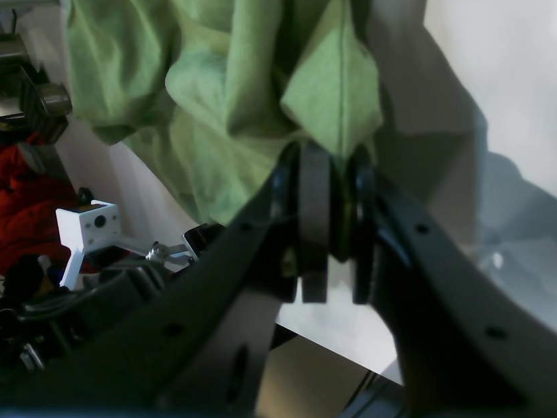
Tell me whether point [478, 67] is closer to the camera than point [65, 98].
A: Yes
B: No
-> A
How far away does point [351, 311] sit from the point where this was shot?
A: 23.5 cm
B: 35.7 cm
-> A
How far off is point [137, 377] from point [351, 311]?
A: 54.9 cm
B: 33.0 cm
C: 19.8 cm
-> C
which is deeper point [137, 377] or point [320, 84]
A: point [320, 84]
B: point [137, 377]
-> A
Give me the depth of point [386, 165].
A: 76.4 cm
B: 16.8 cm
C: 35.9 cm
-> B
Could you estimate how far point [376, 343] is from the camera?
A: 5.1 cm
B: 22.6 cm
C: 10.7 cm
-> B
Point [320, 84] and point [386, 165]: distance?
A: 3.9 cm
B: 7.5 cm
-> B
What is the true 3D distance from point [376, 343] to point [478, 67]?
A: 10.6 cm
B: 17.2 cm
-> B
